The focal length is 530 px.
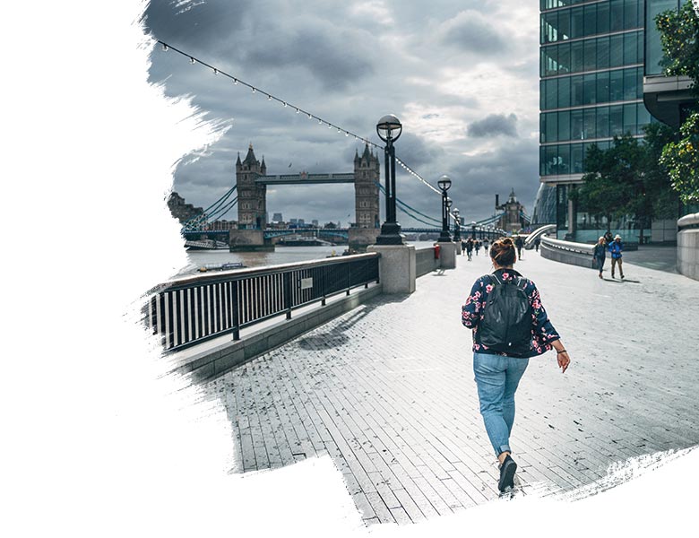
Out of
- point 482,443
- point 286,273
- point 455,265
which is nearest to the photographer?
point 482,443

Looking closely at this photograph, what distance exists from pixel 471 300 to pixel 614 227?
52652 millimetres

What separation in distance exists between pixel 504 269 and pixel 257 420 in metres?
2.56

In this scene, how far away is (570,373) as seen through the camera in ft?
20.4

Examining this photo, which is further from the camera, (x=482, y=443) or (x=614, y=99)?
(x=614, y=99)

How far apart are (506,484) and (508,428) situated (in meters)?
0.36

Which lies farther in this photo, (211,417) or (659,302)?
(659,302)

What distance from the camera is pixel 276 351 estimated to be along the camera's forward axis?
7.43 meters

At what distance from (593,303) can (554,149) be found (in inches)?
1831

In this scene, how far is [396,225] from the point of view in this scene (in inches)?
585

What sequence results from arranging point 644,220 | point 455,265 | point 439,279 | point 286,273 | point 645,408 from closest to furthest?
point 645,408 < point 286,273 < point 439,279 < point 455,265 < point 644,220

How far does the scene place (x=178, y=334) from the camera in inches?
223

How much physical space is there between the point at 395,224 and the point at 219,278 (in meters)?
9.10

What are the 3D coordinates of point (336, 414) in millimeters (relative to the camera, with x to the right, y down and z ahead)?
(-119, 1334, 4844)

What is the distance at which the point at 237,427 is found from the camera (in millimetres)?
4500

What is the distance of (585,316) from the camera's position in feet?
34.3

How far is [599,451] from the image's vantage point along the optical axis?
3.98m

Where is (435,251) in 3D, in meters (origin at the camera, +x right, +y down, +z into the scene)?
(4.17, -0.84, 25.47)

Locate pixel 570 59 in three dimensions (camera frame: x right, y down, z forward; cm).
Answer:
(2249, -2130, 5381)

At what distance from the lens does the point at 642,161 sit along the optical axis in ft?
121

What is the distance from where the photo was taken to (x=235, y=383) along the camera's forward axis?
5812 mm

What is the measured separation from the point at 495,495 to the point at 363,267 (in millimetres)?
10376

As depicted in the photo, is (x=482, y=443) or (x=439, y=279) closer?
(x=482, y=443)
